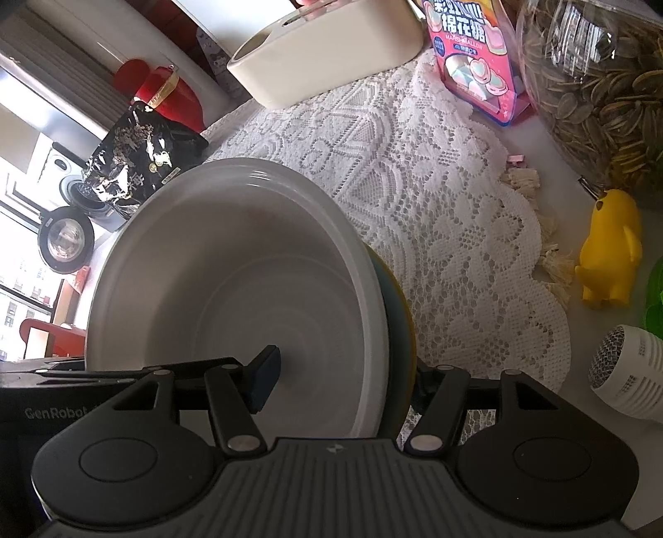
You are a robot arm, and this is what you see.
3D dist the pale tabletop seen at (x=551, y=166) to pixel (x=202, y=345) (millimetres) = 256
nearer of pixel (x=558, y=374) and the pale tabletop seen at (x=551, y=166) = pixel (x=558, y=374)
pixel (x=173, y=88) depth (from camera) (millimetres) = 1094
3D dist pixel (x=301, y=23) to pixel (x=397, y=100) (millimetres) = 143
depth order pixel (x=83, y=306) vs pixel (x=301, y=23) - farther = pixel (x=83, y=306)
foreground pick, pixel (x=397, y=100) vs pixel (x=393, y=198) = pixel (x=393, y=198)
pixel (x=202, y=345) depth from viewpoint (millimetres) = 157
est. distance pixel (x=83, y=306) to pixel (x=393, y=198) (millimetres) = 2894
